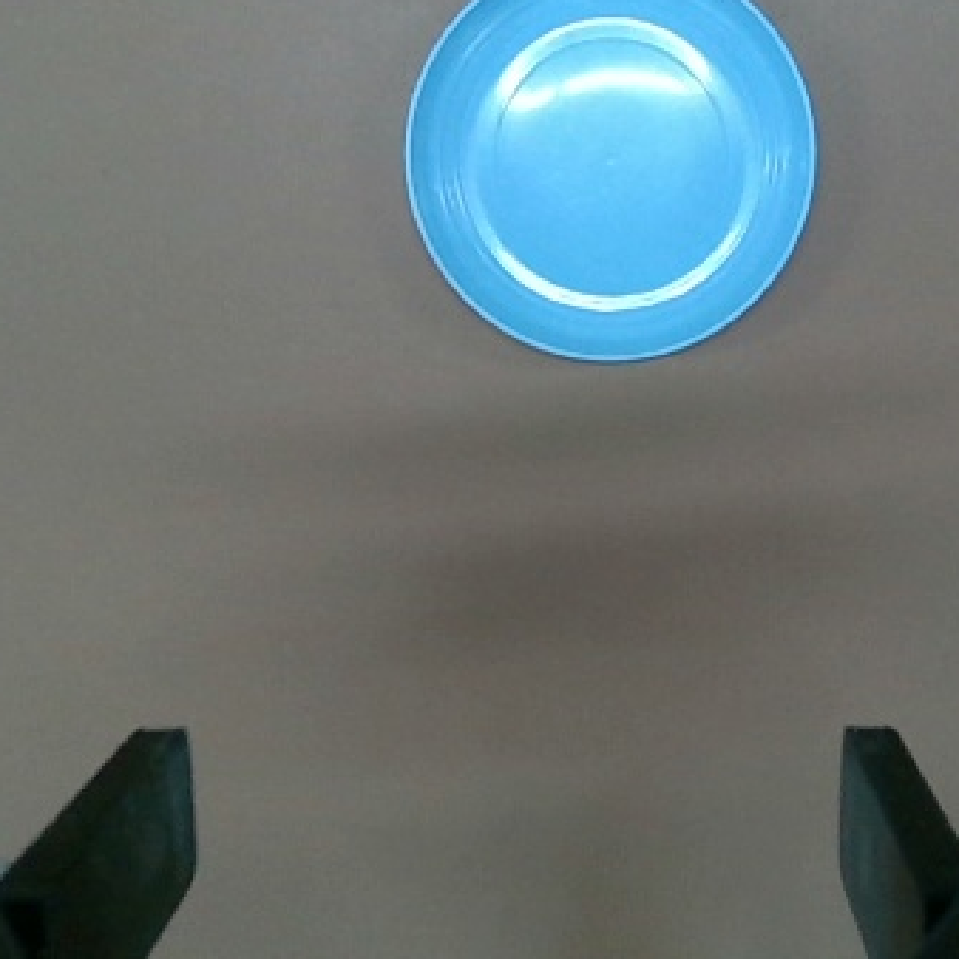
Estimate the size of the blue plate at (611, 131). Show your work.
Physical span: about 19.6 cm
Edges: (466, 299), (755, 10)
Apparent span = sqrt((755 - 466)^2 + (299 - 10)^2) = 409 px
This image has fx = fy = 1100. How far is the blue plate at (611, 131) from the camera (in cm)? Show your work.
Depth = focal length * physical span / apparent span = 1100 * 19.6 / 409 = 52.7 cm
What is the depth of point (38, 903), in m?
0.11
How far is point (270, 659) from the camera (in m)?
0.59
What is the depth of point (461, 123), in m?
0.54
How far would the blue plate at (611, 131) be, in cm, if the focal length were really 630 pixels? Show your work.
Depth = focal length * physical span / apparent span = 630 * 19.6 / 409 = 30.2 cm
